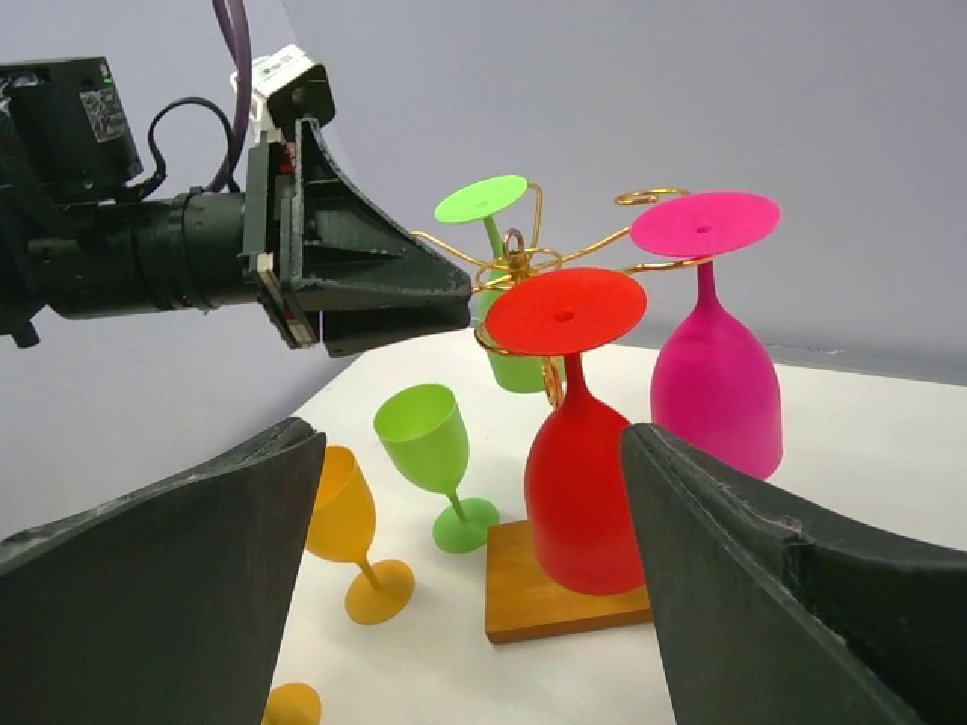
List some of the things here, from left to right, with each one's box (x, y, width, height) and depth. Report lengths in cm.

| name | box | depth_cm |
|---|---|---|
| orange plastic goblet | [305, 446, 111, 179] | 50.8 |
| green plastic goblet | [373, 384, 126, 169] | 60.0 |
| gold wire glass holder | [411, 181, 302, 227] | 36.7 |
| green plastic goblet | [435, 175, 110, 219] | 45.2 |
| red plastic goblet | [485, 267, 162, 328] | 30.2 |
| red plastic goblet | [630, 192, 153, 287] | 33.5 |

